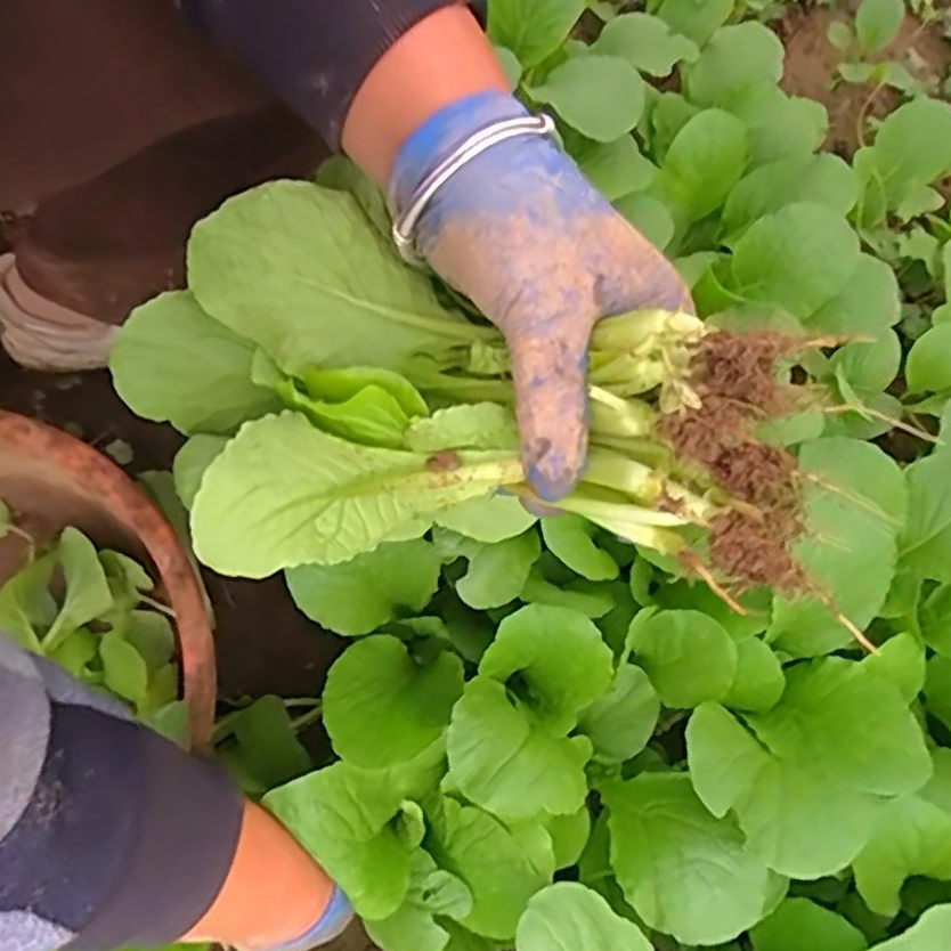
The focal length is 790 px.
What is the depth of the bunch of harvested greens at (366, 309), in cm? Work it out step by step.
Opposite edges: (110, 362), (800, 398)
Actual span ≈ 25.4 cm
Span in the image = sqrt((800 - 110)^2 + (398 - 362)^2) = 691 px
Depth = focal length * actual span / span in the image = 790 * 25.4 / 691 = 29.0 cm
